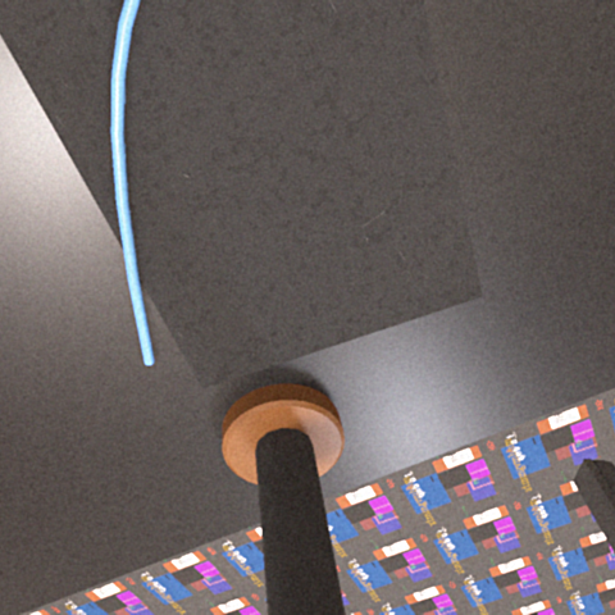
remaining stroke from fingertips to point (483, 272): 10.7 inches
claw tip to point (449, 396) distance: 15.6 inches
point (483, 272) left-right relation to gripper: right
